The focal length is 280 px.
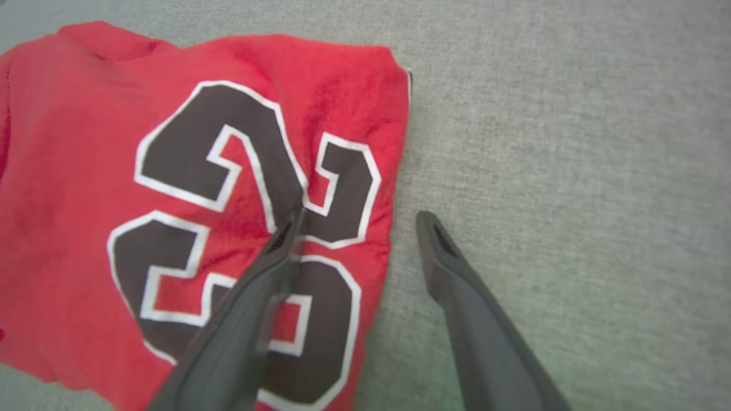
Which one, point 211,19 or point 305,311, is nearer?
point 305,311

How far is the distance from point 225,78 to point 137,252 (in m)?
0.06

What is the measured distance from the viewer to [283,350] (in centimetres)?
7.9

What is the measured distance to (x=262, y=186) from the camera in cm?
8.9

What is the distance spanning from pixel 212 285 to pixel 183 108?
0.06 meters

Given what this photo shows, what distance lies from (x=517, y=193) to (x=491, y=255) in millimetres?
23

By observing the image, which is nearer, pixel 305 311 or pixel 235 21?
pixel 305 311

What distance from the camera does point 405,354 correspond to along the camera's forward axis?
89 millimetres

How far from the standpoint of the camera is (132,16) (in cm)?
18.5

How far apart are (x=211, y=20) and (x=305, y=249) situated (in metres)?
0.16

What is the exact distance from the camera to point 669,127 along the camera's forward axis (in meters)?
0.09

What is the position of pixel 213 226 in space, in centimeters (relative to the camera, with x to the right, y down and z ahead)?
(-4.5, 0.7, 8.2)

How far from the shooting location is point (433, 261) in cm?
8.3

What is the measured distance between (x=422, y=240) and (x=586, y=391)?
2.48 inches

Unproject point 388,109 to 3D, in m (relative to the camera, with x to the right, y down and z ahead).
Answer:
(0.008, -0.031, 0.093)

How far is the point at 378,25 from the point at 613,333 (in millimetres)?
148

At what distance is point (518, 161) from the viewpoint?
9.8 cm

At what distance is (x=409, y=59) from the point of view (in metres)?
0.12

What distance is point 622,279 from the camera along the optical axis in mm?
82

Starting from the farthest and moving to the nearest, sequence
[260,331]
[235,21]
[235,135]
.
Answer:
[235,21]
[235,135]
[260,331]

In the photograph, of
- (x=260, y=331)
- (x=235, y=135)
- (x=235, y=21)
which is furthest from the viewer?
(x=235, y=21)

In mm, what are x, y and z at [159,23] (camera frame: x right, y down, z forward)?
(-132, -114, 172)

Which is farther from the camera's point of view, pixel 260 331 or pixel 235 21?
pixel 235 21
